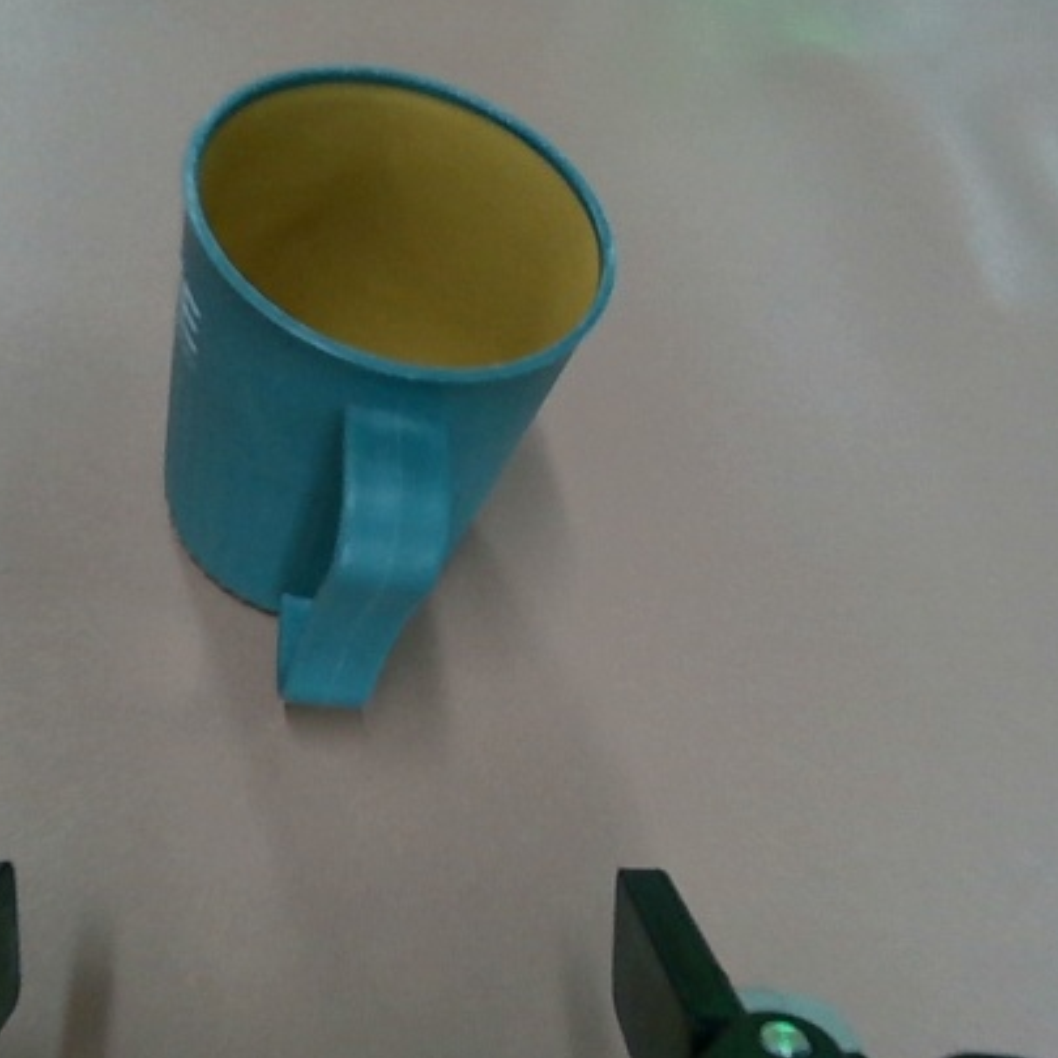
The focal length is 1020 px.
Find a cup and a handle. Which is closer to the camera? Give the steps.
Cup: at (403, 257), depth ≈ 23.5 cm
Handle: at (338, 633), depth ≈ 18.2 cm
Comparison: 18.2 < 23.5
Answer: handle
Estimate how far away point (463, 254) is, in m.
0.228
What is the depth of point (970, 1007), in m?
0.224
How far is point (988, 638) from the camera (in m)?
0.287
